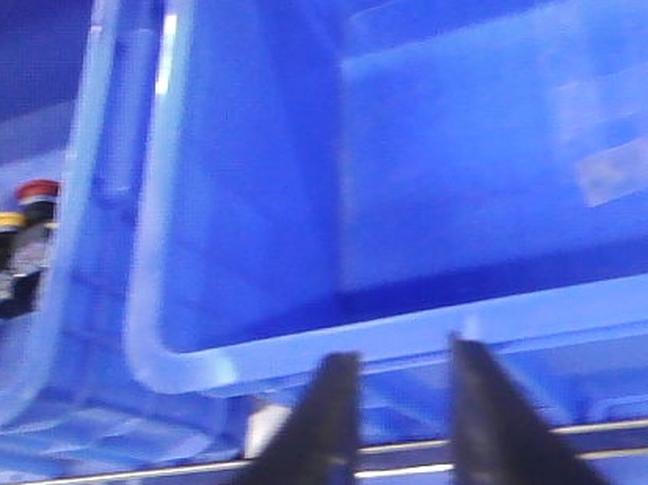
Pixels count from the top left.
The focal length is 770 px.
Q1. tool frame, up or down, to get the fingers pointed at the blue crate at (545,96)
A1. down

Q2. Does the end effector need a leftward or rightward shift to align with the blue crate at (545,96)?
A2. right

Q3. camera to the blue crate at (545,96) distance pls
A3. 483 millimetres

